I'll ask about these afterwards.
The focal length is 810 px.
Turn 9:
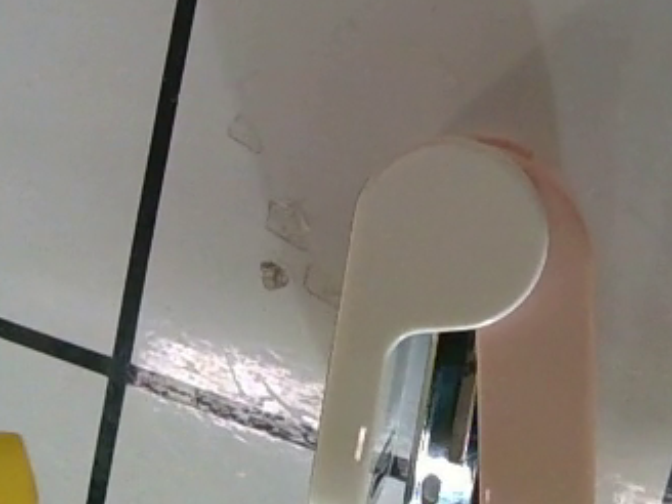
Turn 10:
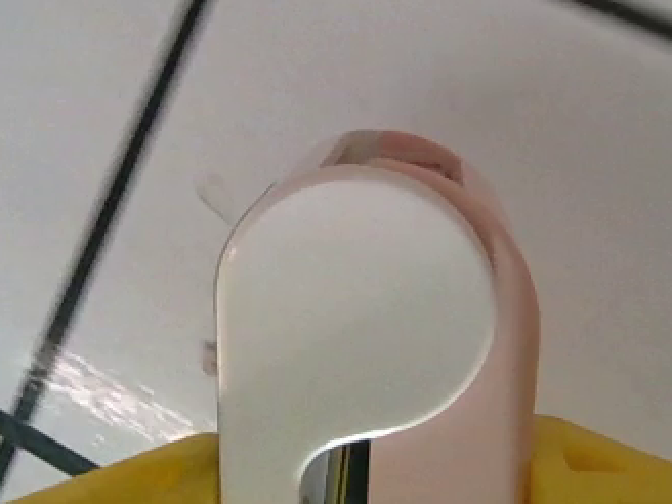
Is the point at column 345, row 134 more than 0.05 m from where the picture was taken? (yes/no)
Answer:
Yes.
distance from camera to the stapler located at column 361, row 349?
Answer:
Somewhere near 0.07 m.
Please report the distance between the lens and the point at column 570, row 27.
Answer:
0.12 m, roughly.
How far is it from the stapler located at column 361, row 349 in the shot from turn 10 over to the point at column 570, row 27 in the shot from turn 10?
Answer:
Estimated: 0.07 m.
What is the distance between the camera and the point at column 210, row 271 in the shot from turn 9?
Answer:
Somewhere near 0.15 m.
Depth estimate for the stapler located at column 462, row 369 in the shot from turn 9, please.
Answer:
About 0.12 m.
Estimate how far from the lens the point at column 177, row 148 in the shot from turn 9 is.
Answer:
Estimated at 0.15 m.
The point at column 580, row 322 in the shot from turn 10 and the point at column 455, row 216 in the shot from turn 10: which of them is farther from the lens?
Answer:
That's the point at column 580, row 322 in the shot from turn 10.
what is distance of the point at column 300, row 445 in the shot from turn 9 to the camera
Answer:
I'd estimate 0.15 m.
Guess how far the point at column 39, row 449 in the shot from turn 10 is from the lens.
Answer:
The point at column 39, row 449 in the shot from turn 10 sits about 0.14 m away.
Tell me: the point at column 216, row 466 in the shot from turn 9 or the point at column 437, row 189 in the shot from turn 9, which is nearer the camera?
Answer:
The point at column 437, row 189 in the shot from turn 9.
